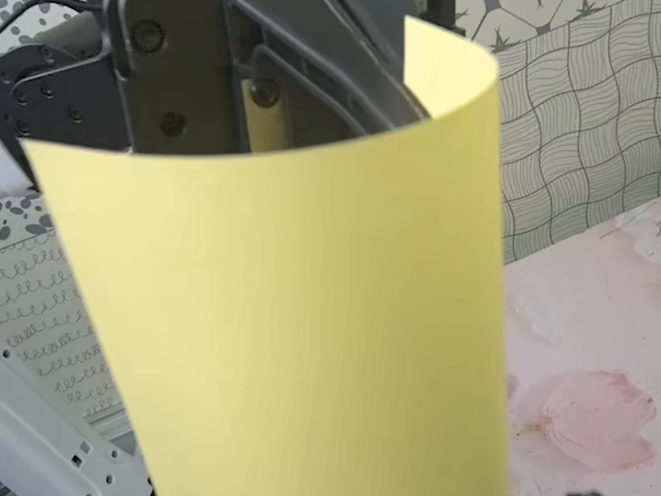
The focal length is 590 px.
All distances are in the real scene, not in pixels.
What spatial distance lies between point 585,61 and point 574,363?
35.9 centimetres

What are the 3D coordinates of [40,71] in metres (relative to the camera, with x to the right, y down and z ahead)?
(-0.116, -0.068, 0.245)

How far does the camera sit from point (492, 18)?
674mm

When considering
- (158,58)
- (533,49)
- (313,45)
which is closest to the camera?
(313,45)

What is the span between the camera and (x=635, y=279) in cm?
68.5

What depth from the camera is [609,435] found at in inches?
21.92

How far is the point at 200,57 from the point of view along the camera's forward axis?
5.83 inches

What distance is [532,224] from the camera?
2.719ft

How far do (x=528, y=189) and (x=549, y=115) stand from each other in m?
0.101

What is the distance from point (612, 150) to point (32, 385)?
732mm

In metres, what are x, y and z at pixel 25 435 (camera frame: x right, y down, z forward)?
(-0.210, 0.120, 0.444)

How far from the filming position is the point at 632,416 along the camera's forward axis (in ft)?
1.840

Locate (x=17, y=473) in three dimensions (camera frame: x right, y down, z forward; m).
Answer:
(-0.219, 0.146, 0.452)

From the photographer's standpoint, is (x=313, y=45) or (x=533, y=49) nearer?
(x=313, y=45)

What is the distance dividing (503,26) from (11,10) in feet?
1.753

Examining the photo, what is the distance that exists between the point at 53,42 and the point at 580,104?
0.679 m

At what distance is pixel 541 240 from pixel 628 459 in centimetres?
36.8

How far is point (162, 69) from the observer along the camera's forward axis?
0.484 feet

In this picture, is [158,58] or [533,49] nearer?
[158,58]

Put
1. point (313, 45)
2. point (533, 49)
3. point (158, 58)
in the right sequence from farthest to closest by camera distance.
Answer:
point (533, 49) → point (158, 58) → point (313, 45)

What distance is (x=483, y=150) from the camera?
0.208 feet

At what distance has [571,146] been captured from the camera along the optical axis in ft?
2.550
